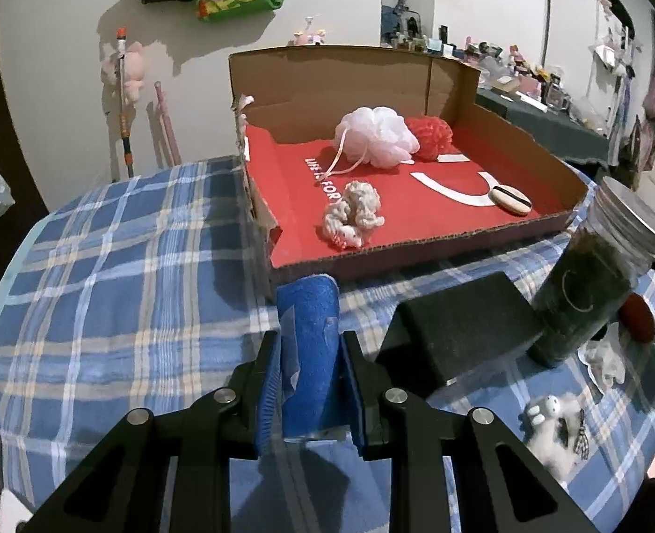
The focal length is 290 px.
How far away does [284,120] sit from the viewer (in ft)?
1.138

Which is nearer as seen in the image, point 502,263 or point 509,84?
point 502,263

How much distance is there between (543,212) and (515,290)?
0.256 meters

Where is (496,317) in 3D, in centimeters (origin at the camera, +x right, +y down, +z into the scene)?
(7.5, 2.2, 11.1)

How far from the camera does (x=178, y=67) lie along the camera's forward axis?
0.827 m

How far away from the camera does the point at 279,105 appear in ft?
1.081

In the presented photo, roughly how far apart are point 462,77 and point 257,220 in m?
0.426

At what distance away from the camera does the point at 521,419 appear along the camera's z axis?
0.134 m

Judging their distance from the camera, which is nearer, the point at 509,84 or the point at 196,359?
the point at 196,359

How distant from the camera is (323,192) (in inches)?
11.17

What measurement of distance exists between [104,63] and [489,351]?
4.493 feet

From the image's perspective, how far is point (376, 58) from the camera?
12.36 inches

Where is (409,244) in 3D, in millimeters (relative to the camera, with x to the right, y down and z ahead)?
(52, -14, 177)

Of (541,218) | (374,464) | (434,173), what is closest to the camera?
(374,464)

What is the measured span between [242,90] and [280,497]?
39.2 centimetres

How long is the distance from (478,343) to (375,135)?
0.236 m

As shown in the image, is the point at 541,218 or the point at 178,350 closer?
the point at 178,350

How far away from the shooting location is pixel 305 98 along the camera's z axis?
334 millimetres

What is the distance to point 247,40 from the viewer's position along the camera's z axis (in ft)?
2.802

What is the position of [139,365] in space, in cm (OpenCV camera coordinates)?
(-12.1, 6.5, 15.0)

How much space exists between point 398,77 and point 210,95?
0.954 metres

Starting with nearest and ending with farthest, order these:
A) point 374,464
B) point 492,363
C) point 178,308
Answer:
point 492,363 < point 374,464 < point 178,308

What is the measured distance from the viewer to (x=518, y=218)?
0.905 ft
